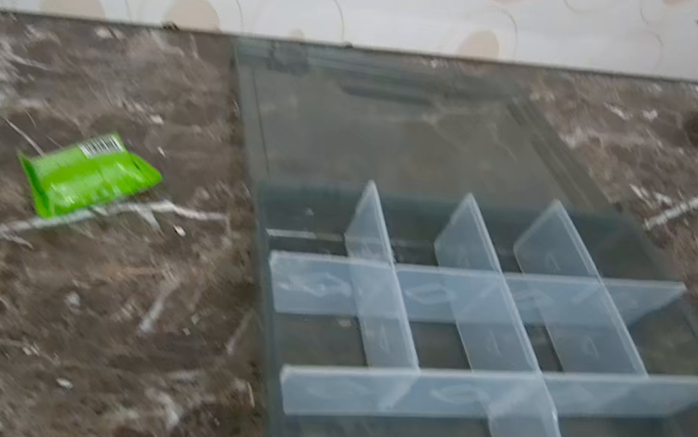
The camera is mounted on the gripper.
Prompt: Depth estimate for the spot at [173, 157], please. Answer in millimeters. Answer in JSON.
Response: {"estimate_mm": 381}

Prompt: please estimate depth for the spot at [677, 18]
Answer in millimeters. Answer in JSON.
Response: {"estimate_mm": 719}

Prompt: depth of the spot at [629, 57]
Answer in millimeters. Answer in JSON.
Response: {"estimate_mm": 743}

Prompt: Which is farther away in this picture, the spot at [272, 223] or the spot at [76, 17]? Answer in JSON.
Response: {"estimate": "spot at [76, 17]"}

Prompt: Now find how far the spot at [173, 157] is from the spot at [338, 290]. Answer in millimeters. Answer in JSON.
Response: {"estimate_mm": 166}

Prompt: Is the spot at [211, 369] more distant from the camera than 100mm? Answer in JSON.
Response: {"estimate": true}

